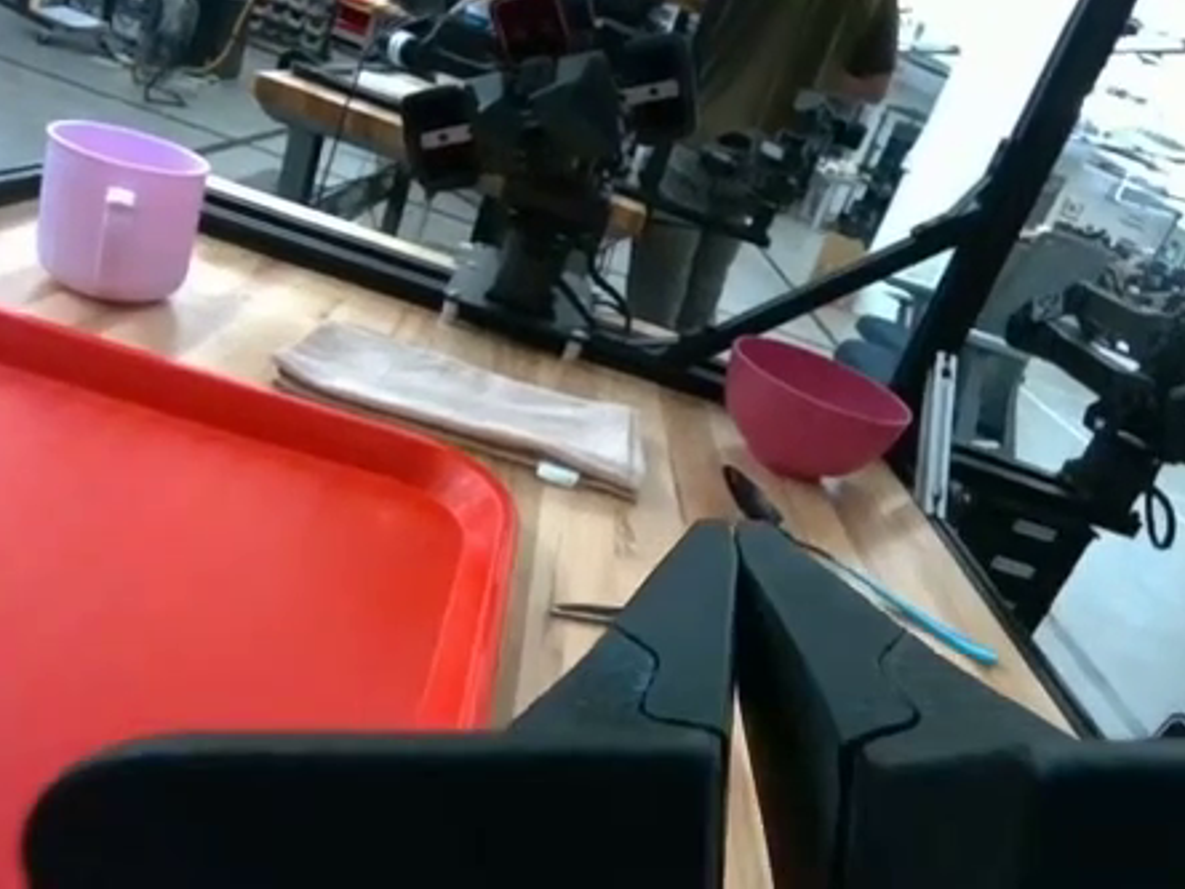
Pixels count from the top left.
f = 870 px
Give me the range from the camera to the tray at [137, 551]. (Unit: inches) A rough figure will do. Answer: The tray at [137, 551] sits about 14in away.
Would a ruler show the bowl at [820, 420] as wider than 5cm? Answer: yes
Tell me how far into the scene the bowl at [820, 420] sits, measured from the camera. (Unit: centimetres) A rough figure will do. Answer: Approximately 65cm.
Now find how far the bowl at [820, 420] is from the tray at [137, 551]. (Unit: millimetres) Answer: It comes to 448mm.
